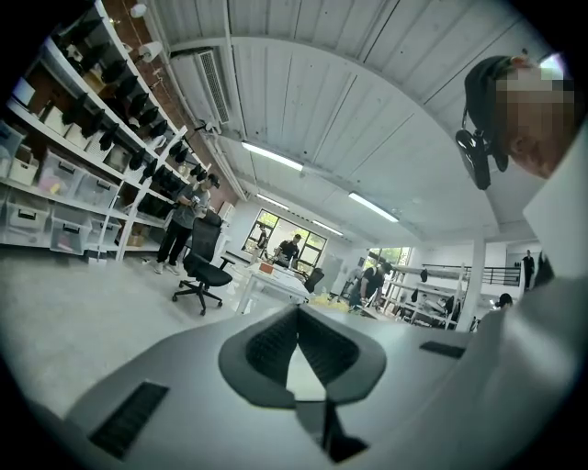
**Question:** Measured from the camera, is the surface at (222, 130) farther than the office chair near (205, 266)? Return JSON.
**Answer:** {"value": true}

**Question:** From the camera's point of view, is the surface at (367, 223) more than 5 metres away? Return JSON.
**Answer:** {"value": false}

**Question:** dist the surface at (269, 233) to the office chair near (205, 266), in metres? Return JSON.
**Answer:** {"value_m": 3.09}

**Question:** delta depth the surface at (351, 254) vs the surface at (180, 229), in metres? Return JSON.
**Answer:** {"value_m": 2.91}

